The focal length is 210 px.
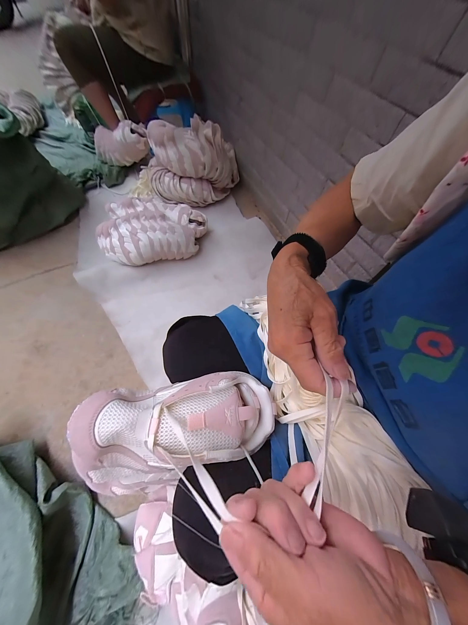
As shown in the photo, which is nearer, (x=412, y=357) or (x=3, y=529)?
(x=412, y=357)

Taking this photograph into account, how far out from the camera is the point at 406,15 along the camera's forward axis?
0.411m

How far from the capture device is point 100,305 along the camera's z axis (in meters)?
0.830

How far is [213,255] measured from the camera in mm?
959

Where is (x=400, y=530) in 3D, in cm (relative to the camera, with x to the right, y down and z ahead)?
(17.8, 23.2, 22.5)

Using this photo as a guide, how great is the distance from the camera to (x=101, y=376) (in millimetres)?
719

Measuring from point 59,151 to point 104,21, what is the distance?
2.664ft

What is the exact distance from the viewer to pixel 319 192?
2.394 ft

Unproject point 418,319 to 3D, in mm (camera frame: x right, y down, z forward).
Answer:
(176, 6, 201)

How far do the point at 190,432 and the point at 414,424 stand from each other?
0.238 metres

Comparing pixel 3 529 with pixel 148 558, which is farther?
pixel 3 529

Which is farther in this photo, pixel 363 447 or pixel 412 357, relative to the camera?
pixel 363 447

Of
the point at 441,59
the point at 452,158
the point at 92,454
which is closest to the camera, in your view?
the point at 452,158

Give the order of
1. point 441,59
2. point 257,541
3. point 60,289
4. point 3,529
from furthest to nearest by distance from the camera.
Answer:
point 60,289
point 3,529
point 441,59
point 257,541

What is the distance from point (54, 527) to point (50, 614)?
0.140m

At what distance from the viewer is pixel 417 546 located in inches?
8.24

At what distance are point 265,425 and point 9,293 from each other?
3.836ft

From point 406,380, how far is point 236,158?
4.425 feet

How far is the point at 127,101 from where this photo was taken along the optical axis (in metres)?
1.361

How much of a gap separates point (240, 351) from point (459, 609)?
25.8 cm

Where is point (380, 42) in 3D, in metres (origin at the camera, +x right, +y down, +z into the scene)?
(0.306, -0.563, 0.441)

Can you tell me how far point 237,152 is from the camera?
1.158 metres

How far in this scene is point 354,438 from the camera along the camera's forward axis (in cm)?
26.4
